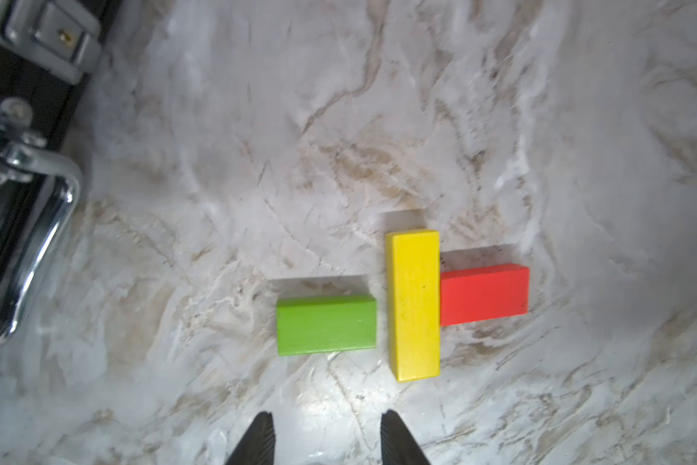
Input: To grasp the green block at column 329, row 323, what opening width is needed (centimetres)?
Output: 3.1 centimetres.
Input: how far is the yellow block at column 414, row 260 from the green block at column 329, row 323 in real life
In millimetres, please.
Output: 61 millimetres.
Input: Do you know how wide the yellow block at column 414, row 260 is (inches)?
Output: 1.3 inches.
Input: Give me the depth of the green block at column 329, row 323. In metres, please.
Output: 0.169 metres.
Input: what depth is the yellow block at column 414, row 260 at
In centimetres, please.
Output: 16.9 centimetres.
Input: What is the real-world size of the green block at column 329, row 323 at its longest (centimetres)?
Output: 5.9 centimetres.
